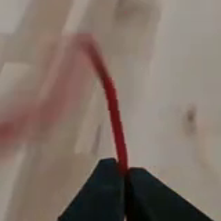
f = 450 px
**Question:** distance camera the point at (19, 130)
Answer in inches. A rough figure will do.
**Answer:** About 14 inches

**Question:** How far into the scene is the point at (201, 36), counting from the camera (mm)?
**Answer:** About 400 millimeters

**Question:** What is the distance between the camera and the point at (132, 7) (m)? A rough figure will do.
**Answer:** About 0.43 meters

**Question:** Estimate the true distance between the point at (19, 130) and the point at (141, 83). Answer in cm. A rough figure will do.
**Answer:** About 11 centimeters

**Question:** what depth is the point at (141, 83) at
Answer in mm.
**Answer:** About 377 millimeters

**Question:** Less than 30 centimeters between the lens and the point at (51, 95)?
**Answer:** No

